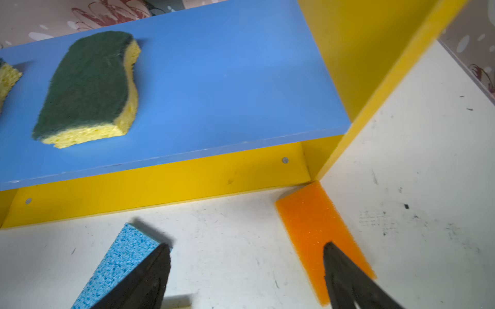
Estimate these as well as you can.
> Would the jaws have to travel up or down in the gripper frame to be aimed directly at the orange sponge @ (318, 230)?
Down
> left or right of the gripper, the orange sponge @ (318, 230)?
Right
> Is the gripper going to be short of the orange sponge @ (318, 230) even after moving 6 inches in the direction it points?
No
